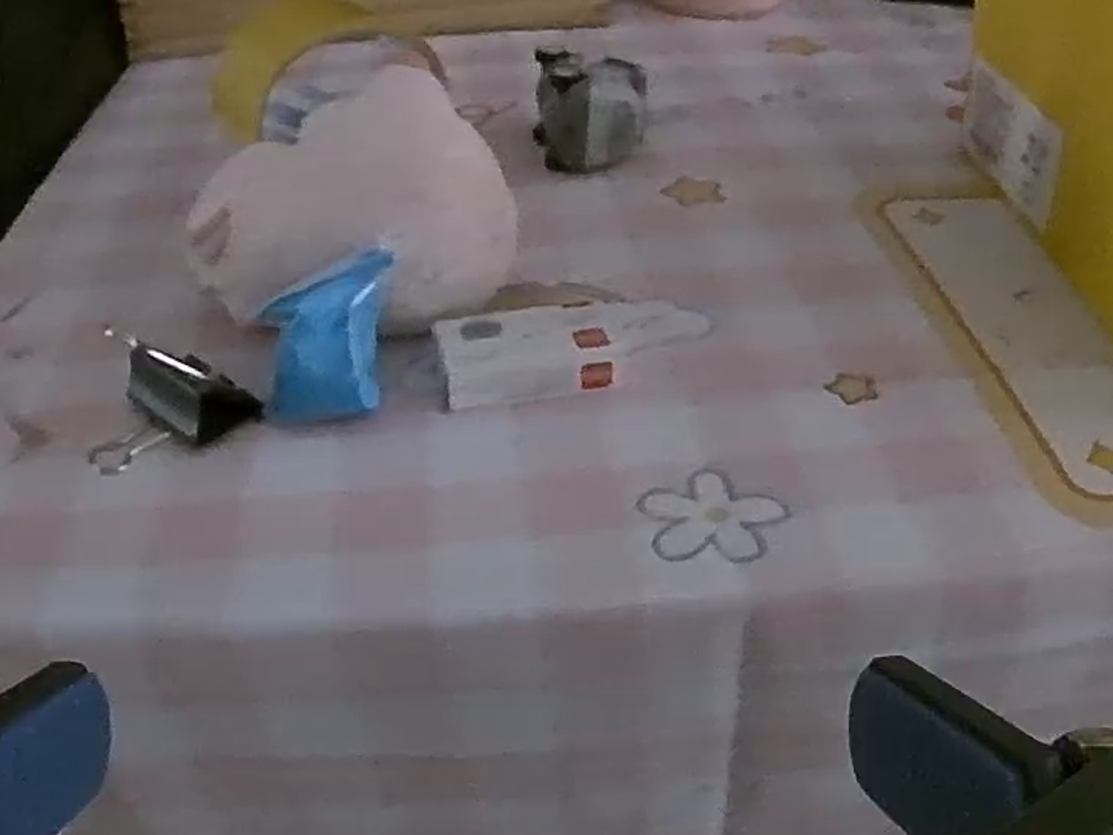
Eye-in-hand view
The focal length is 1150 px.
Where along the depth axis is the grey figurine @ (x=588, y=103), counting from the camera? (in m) About 0.454 m.
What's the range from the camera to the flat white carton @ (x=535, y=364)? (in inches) About 13.6 in.
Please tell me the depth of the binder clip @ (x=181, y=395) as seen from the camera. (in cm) About 33.7 cm.
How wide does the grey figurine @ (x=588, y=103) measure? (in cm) About 4.6 cm.
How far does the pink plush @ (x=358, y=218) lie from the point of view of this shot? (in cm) About 34.0 cm.
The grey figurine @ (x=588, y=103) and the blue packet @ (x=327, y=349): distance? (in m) About 0.182 m.
